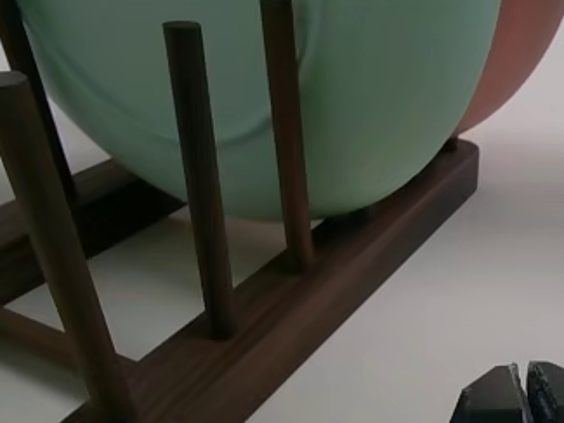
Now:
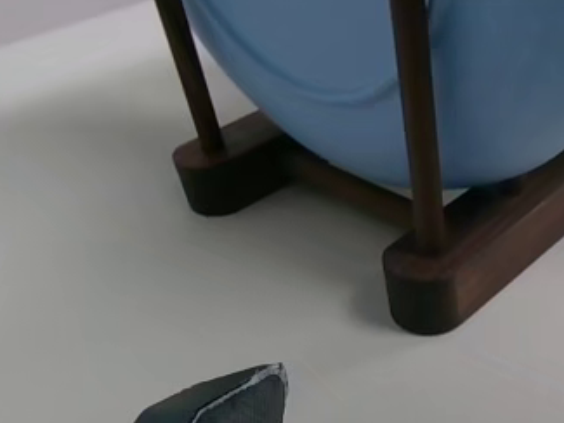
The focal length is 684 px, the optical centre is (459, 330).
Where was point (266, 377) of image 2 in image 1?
on the gripper
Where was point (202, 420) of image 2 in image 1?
on the gripper
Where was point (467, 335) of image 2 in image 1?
out of view
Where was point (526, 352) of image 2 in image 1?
out of view
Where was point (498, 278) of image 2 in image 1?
out of view
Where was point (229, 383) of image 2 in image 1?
on the gripper
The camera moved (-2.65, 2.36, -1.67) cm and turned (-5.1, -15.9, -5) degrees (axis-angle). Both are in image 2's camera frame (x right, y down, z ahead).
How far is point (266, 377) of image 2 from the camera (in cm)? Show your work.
Match in image 1: it moves with the camera, so can't triangulate
Depth ≈ 9.6 cm
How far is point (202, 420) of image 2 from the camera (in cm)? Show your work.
Match in image 1: it moves with the camera, so can't triangulate
Depth ≈ 7.4 cm
